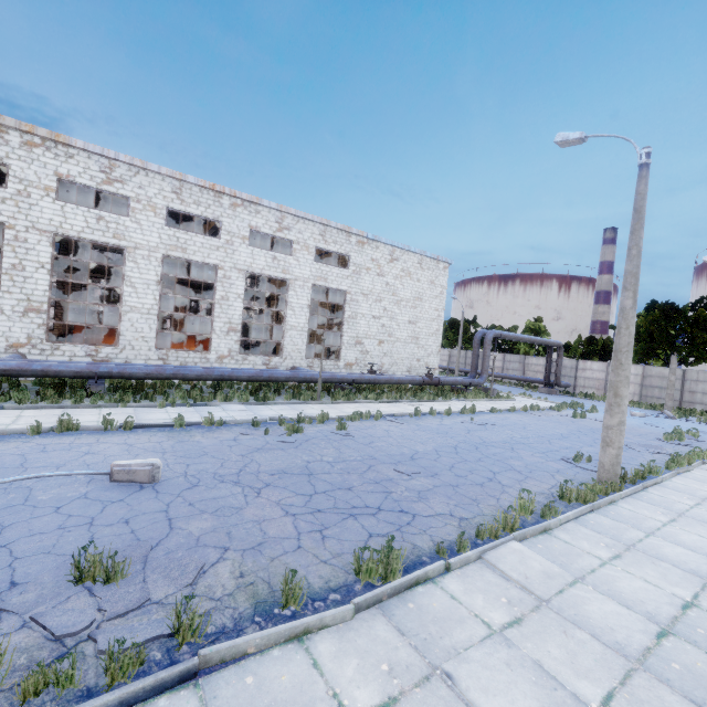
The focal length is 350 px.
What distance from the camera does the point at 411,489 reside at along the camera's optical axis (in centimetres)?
790

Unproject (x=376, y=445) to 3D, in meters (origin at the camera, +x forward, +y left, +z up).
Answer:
(11.13, -0.71, -2.90)

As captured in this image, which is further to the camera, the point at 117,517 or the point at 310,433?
the point at 310,433

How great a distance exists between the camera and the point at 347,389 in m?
21.0

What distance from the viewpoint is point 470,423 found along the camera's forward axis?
637 inches

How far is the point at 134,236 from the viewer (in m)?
18.2

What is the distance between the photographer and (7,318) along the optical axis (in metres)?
15.8

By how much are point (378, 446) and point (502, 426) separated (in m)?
7.91

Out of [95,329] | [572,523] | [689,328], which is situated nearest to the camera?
[572,523]

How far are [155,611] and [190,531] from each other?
1.61m

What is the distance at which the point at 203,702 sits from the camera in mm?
2977

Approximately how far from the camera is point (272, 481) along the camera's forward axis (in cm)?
765

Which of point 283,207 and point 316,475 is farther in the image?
point 283,207

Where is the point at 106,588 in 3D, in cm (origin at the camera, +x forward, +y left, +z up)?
(412, 288, -274)

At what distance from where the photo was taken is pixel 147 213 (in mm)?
18422

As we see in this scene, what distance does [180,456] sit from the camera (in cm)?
856

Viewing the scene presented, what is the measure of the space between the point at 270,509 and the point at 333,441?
4.87 m

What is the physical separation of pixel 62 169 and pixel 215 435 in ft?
51.3

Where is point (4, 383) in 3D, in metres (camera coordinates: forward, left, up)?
(15.07, 14.86, -1.30)

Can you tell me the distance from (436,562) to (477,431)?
1047 centimetres

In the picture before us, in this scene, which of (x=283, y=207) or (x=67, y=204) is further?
(x=283, y=207)

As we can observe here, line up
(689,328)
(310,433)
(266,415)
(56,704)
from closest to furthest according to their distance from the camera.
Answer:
(56,704) → (310,433) → (266,415) → (689,328)

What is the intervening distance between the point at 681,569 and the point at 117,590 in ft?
27.0
